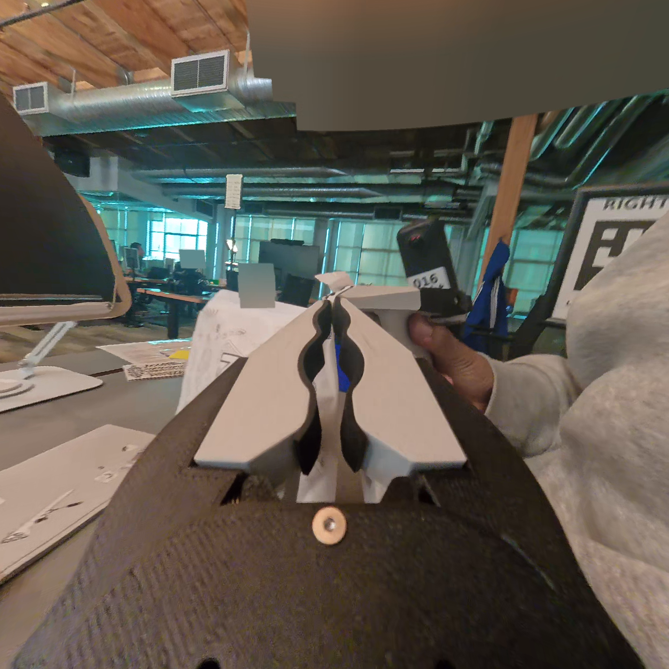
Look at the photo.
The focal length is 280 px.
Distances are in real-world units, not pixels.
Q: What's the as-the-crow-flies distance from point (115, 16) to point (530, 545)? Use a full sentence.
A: The straight-line distance between point (115, 16) and point (530, 545) is 14.5 ft.
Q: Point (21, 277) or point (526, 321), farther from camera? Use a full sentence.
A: Of the pair point (21, 277) and point (526, 321), the one farther out is point (526, 321).
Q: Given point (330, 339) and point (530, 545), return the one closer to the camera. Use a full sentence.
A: Of point (330, 339) and point (530, 545), the shallower in depth is point (530, 545).
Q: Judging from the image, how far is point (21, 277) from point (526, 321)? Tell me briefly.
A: Straight-line distance, point (21, 277) to point (526, 321): 7.0 ft.
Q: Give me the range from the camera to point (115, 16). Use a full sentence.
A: In camera coordinates, point (115, 16) has a depth of 8.5 ft.
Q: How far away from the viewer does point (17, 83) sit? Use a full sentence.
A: The distance from the camera to point (17, 83) is 12.7 ft.
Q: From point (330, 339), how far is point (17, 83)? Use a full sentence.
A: A straight line from point (330, 339) to point (17, 83) would be 22.0 ft long.
